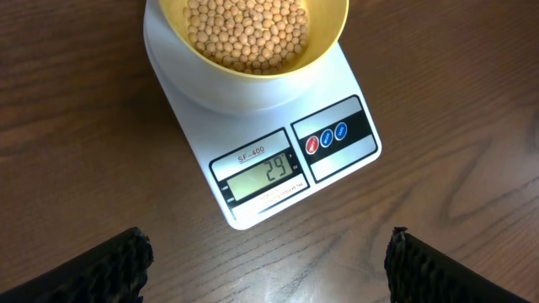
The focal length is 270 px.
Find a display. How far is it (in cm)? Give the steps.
Pixel: (272, 169)
Edges: (231, 190), (288, 162)
Span in pixels = √((288 - 231)² + (190 - 162)²) = 64 px
Physical span ≈ 5.2 cm
Depth = focal length · physical span / span in pixels = 270 · 5.2 / 64 = 21.9 cm
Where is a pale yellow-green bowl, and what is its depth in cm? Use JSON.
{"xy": [321, 18], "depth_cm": 20.2}
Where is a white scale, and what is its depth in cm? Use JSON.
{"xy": [275, 151], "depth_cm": 22.5}
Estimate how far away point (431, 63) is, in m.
0.29
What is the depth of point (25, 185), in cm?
20.6
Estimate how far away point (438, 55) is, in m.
0.29
